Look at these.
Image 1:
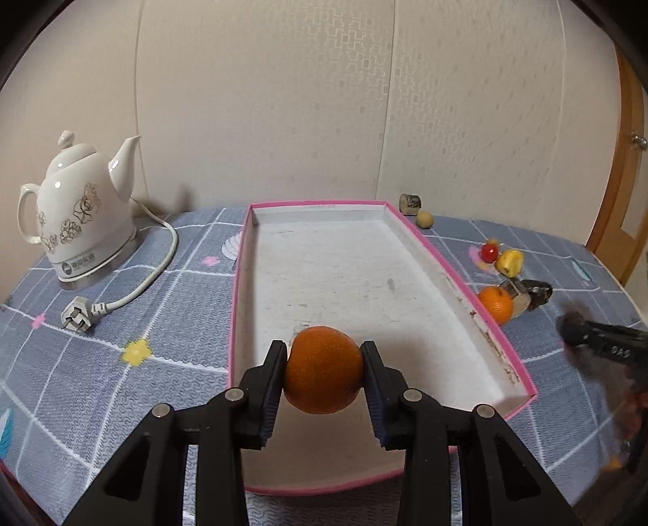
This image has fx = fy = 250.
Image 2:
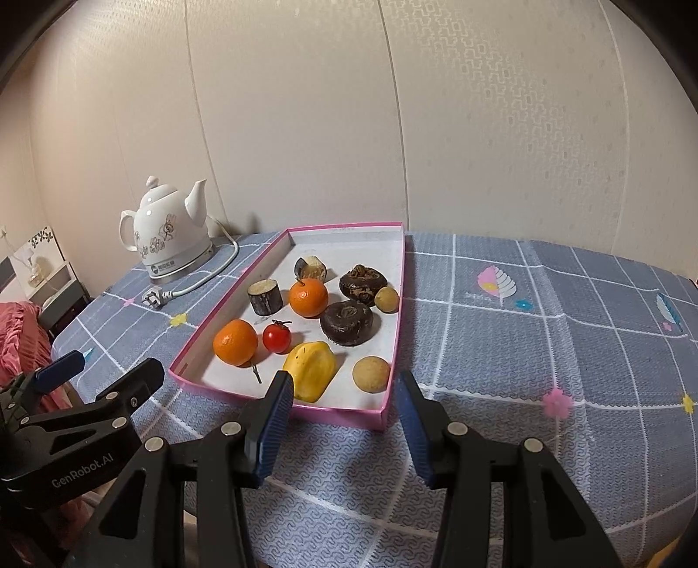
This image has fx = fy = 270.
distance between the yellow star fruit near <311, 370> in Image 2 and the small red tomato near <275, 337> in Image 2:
5.2 cm
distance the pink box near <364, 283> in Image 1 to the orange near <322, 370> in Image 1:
15.0 cm
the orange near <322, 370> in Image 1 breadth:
3.2 cm
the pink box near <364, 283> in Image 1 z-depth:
23.4 cm
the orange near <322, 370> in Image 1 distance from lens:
9.3 cm
